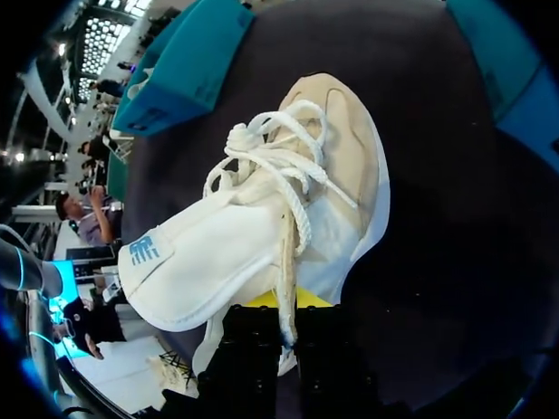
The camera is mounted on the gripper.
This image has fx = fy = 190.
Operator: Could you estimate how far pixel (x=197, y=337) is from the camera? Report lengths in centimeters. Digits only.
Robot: 31.8
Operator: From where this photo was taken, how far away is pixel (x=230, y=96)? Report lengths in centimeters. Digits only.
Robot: 27.4
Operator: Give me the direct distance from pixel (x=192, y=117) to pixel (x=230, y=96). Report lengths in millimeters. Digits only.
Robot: 100
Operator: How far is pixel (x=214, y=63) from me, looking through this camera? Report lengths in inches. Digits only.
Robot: 9.9
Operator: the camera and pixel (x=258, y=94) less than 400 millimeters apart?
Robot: yes
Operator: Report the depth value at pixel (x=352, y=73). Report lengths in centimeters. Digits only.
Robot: 17.5
